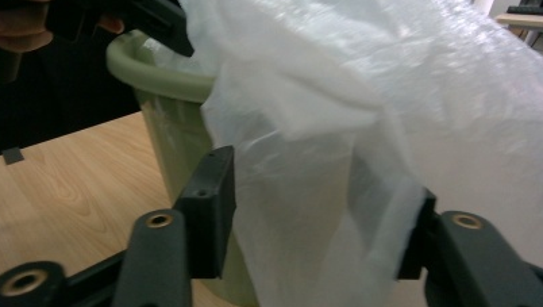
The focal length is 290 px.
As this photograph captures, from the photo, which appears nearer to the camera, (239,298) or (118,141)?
(239,298)

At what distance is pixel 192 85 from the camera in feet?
0.41

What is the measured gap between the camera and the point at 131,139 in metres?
0.48

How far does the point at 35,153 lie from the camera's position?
17.07 inches

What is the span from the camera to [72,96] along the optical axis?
1072 mm

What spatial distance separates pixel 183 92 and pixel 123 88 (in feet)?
4.05

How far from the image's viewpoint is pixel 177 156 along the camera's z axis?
6.87 inches

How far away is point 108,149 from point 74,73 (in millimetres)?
813

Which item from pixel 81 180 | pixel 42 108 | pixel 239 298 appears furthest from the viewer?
pixel 42 108

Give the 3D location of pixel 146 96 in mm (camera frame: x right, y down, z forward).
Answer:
(-67, -30, 156)

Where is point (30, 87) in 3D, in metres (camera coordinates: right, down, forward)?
(-0.814, -0.224, 0.974)

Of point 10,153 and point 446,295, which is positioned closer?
point 446,295

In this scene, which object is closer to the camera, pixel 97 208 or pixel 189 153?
pixel 189 153

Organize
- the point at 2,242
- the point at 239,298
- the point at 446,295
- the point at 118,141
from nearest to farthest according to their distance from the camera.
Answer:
the point at 446,295
the point at 239,298
the point at 2,242
the point at 118,141

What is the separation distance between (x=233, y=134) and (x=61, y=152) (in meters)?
0.45

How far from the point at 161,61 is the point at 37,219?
0.825 feet

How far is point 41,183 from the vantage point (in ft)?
1.23

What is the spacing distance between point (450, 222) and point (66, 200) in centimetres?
40.3

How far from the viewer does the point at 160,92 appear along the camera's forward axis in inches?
5.34

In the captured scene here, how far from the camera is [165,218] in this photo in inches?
2.61

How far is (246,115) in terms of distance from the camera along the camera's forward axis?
107 millimetres

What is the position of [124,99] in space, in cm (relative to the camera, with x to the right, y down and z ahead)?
(-61.2, -22.6, 121.4)
